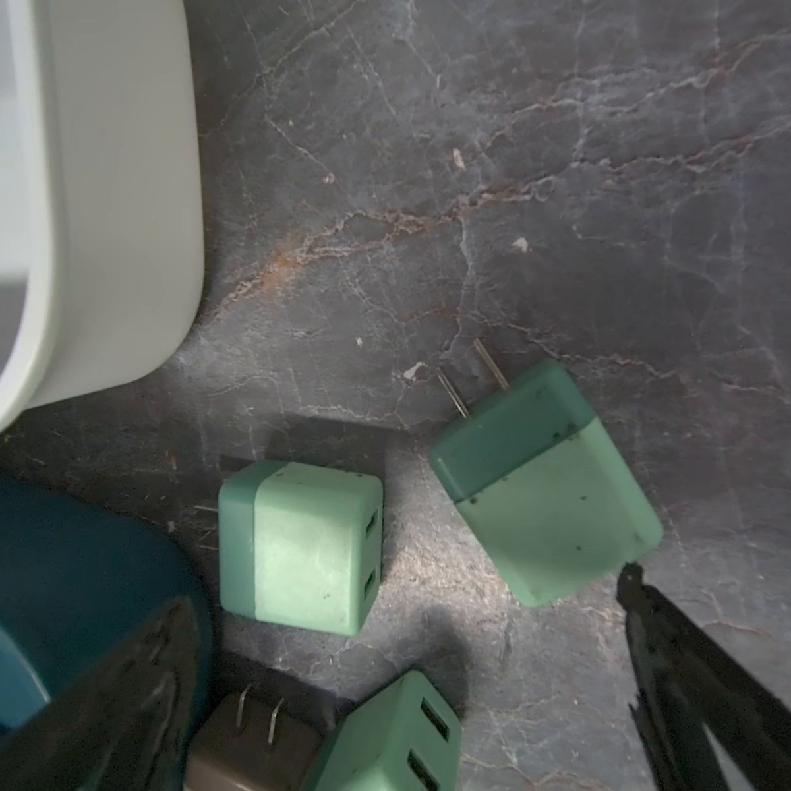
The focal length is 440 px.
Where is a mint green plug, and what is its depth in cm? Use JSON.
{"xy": [391, 748], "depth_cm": 12.2}
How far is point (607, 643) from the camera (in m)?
0.13
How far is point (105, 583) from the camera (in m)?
0.14
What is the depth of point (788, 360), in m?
0.11
